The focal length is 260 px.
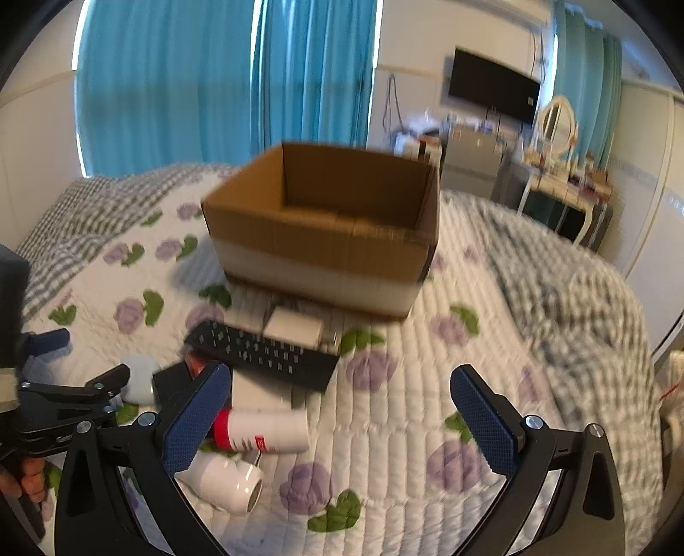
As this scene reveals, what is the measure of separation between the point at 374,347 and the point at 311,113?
7.065 feet

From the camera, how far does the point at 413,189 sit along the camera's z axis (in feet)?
1.119

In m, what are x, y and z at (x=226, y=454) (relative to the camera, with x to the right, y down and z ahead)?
(-0.097, 0.141, 0.175)

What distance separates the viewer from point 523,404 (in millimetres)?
172

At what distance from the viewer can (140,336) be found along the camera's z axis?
224 mm

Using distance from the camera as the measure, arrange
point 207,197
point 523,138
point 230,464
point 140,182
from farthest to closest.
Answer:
point 523,138, point 140,182, point 207,197, point 230,464

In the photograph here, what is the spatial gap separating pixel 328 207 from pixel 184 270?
0.231 m

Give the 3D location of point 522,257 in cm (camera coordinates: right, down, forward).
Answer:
(29.1, -4.8, 35.2)

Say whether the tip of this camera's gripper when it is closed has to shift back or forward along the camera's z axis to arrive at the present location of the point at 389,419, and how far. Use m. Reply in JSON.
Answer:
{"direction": "forward", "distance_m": 0.066}

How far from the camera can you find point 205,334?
0.227 meters

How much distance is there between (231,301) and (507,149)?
7.184ft

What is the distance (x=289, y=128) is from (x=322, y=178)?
1.964 m

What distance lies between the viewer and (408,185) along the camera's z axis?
339 mm

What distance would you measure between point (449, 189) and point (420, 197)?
1491 millimetres

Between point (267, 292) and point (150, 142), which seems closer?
point (267, 292)

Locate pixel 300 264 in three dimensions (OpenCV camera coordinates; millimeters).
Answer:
(-36, -21, 232)

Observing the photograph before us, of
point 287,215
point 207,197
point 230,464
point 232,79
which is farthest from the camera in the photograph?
point 232,79

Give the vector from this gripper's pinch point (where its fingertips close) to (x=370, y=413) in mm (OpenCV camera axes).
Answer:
(23, 69, 73)

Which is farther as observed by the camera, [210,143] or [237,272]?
[210,143]

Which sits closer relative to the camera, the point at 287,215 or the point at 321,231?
the point at 321,231

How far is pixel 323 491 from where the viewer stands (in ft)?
0.522

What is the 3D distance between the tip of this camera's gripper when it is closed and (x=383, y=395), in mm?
104

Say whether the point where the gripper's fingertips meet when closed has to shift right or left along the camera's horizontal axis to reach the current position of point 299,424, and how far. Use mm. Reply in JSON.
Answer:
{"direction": "left", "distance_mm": 33}

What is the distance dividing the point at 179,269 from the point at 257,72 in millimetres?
2124

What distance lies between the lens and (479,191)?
1559mm

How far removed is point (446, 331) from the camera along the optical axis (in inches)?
10.35

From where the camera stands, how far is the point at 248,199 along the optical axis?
0.297 metres
